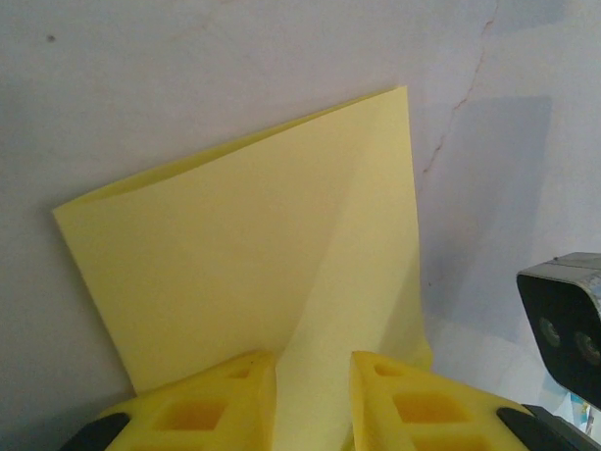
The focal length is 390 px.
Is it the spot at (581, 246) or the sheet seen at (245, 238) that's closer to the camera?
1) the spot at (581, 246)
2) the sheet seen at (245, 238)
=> 2
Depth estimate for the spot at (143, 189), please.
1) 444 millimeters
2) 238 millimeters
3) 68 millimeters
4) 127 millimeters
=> 3
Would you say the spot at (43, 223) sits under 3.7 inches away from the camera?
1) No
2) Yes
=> 2
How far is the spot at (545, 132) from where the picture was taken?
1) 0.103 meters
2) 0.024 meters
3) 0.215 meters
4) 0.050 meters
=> 3
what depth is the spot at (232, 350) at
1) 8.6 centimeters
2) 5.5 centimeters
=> 1
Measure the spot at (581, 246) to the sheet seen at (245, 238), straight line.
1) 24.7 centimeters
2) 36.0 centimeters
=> 2
